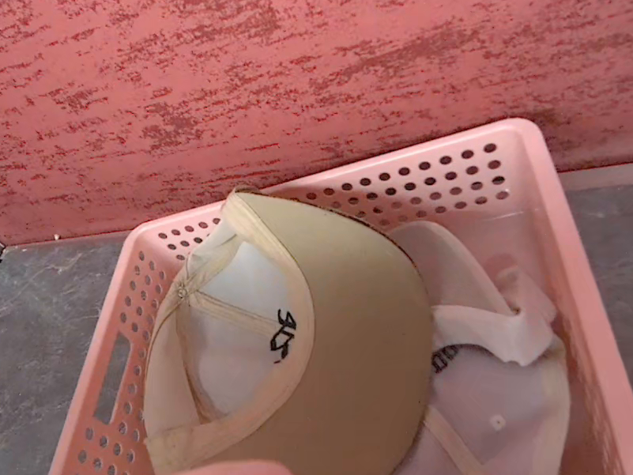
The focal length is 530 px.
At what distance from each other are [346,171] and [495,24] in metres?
0.135

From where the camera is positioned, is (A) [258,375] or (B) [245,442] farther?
(A) [258,375]

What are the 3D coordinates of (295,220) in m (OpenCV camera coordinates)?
(-0.017, -0.011, 0.365)

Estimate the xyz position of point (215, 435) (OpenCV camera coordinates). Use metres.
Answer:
(-0.072, 0.126, 0.367)

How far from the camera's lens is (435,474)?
0.335m

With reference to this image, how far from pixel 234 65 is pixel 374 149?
14.1 cm

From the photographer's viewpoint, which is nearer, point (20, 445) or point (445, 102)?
point (445, 102)

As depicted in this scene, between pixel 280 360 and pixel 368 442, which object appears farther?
pixel 280 360

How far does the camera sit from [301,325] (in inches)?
15.21

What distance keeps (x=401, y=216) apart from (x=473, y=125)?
88 millimetres

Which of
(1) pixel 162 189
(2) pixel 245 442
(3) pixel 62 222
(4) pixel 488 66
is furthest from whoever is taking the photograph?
(3) pixel 62 222

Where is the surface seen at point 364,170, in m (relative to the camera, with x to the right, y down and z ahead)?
(0.033, -0.048, 0.404)

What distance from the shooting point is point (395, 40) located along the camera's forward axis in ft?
1.269

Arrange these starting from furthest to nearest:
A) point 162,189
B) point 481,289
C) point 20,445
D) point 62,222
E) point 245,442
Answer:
point 62,222
point 162,189
point 20,445
point 245,442
point 481,289

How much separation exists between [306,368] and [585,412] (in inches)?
6.36

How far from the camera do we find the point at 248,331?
444 millimetres

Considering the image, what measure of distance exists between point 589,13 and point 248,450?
0.339 m

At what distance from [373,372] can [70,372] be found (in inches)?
13.05

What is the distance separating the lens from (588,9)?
1.158 ft

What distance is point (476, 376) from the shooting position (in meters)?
0.345

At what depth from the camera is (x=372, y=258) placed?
13.91 inches

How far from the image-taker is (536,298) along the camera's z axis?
332mm

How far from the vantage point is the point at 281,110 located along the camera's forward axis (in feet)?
1.496
